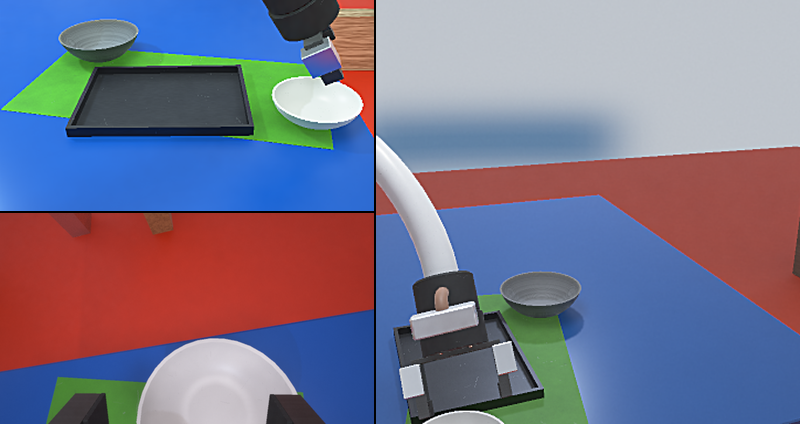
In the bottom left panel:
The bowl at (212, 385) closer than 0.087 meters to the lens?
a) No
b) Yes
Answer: a)
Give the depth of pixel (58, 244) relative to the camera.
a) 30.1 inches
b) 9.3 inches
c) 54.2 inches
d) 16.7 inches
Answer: c)
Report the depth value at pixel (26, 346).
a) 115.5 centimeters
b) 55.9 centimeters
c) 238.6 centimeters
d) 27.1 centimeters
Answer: a)
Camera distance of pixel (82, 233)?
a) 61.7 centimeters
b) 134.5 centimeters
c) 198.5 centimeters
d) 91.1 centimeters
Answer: b)
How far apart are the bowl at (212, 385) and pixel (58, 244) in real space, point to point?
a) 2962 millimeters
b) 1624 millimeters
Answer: b)
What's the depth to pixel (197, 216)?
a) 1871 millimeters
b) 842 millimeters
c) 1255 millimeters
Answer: c)
